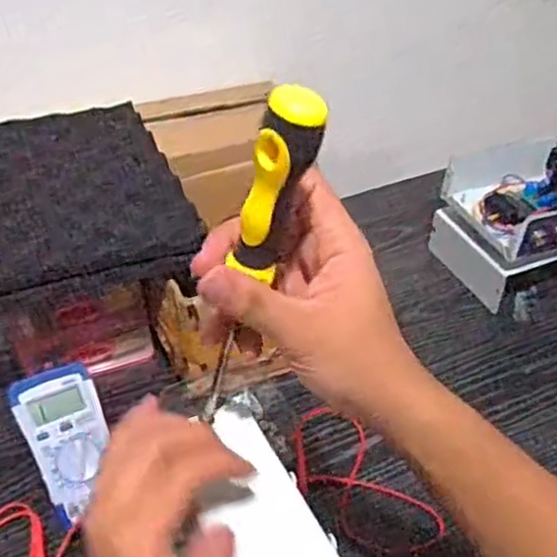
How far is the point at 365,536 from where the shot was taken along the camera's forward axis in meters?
0.581

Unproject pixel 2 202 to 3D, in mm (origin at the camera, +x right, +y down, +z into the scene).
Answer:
(-252, -69, 658)

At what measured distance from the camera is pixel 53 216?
66.1 cm

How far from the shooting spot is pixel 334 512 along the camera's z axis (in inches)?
23.39

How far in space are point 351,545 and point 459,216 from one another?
0.415 metres

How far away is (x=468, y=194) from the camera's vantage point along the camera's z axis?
2.703 feet

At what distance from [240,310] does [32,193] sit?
41.1 cm

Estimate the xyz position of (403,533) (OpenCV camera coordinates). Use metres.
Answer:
(0.110, 0.223, 0.582)

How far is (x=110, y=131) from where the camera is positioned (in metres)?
0.730

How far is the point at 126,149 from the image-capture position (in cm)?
70.7

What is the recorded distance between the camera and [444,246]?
84.8 cm

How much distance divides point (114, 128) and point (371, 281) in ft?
1.514

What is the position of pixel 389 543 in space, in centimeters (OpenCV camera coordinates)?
(9.6, 23.0, 57.7)

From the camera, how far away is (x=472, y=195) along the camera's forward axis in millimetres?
826

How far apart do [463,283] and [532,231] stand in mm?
119

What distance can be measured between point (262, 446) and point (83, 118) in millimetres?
456

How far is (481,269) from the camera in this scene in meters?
0.795

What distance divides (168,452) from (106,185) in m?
0.401
